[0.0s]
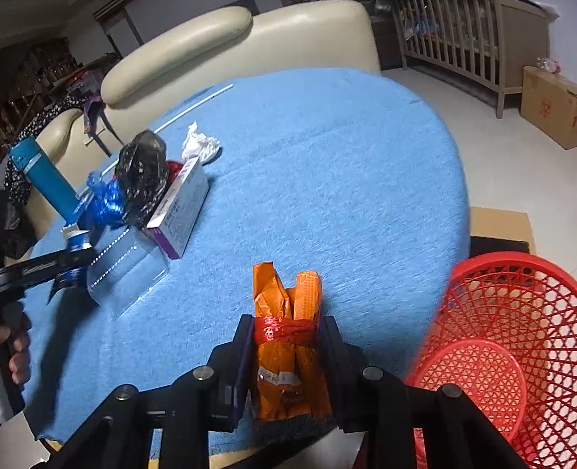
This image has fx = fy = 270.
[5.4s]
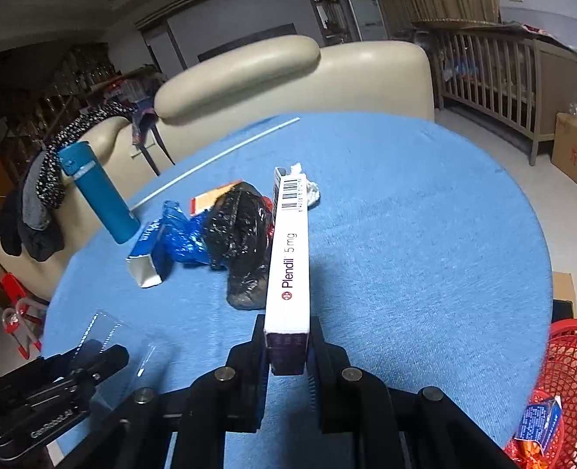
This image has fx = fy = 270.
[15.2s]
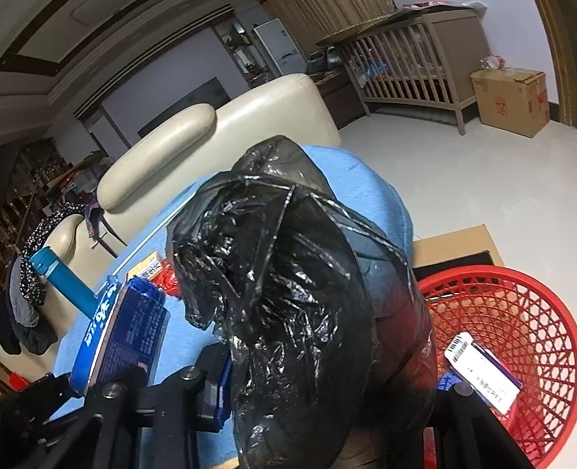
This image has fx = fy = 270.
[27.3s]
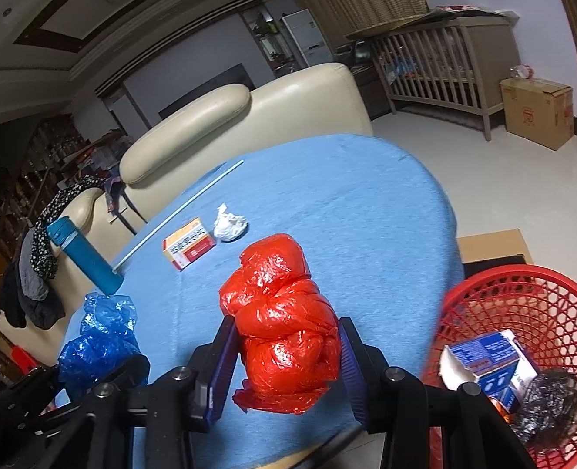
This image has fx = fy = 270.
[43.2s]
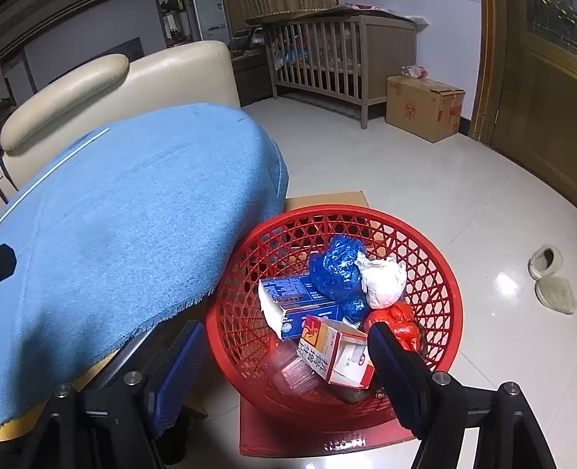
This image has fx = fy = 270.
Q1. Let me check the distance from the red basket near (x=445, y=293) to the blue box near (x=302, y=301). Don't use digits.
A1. sixteen centimetres

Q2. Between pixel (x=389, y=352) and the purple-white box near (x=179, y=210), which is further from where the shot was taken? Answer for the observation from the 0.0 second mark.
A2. the purple-white box near (x=179, y=210)

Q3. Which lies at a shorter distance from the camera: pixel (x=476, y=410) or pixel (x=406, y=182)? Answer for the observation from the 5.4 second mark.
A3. pixel (x=476, y=410)

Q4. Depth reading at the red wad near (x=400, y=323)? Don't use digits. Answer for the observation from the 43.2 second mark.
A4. twenty-four centimetres

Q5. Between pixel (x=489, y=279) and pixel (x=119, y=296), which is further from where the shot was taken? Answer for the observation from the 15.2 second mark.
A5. pixel (x=489, y=279)

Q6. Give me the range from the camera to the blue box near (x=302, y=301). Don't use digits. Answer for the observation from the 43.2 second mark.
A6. twenty-nine centimetres

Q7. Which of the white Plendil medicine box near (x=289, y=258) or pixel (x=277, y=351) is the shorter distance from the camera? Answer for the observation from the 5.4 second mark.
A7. pixel (x=277, y=351)

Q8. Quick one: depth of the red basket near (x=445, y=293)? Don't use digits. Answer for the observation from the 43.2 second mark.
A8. twenty-four centimetres

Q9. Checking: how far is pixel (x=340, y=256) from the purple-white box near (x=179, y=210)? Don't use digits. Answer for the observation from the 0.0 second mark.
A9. fifteen centimetres

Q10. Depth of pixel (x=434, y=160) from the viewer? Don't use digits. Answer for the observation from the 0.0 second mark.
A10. twenty-two centimetres

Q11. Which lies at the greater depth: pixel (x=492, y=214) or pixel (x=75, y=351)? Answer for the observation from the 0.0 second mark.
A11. pixel (x=492, y=214)

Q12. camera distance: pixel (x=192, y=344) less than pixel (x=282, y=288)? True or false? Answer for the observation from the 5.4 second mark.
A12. false

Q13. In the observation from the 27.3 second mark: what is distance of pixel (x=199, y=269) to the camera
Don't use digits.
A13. forty-one centimetres

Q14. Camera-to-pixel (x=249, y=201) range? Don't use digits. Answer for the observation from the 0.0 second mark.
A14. twenty-six centimetres

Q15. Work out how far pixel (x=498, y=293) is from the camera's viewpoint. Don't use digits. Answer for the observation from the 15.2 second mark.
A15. twenty-three centimetres

